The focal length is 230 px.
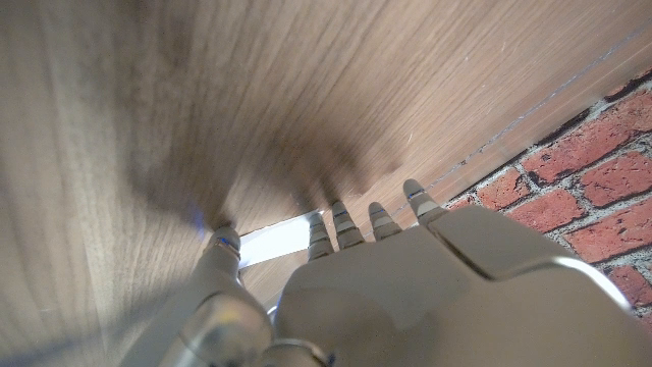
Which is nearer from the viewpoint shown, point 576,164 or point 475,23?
point 475,23

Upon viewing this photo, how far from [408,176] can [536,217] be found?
0.397 m

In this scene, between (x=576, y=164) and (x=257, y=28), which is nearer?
(x=257, y=28)

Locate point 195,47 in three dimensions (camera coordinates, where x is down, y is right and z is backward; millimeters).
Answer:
(-37, -36, -65)

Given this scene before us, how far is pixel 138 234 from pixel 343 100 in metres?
0.123

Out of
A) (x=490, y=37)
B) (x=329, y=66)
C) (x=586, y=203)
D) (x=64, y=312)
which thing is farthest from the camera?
(x=586, y=203)

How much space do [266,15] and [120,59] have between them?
4.1 centimetres

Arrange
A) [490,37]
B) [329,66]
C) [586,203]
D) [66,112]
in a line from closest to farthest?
[66,112] < [329,66] < [490,37] < [586,203]

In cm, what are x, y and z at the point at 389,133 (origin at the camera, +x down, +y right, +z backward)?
(-3.4, 4.5, -14.8)

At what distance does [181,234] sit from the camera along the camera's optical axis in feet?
0.446

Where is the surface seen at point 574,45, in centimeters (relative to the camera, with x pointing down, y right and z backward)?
(-9.6, 18.4, -16.5)

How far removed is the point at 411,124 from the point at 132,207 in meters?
0.160

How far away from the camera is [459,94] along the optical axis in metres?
0.149

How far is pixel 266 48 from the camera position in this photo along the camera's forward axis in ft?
0.242

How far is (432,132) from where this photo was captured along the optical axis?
0.175m

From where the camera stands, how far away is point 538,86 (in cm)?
19.3

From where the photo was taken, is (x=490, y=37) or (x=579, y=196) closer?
(x=490, y=37)

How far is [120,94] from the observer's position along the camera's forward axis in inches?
2.61

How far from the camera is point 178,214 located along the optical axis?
4.74 inches

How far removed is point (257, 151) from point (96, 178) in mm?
59

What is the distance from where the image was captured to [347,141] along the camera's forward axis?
135 mm

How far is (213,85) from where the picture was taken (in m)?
0.076
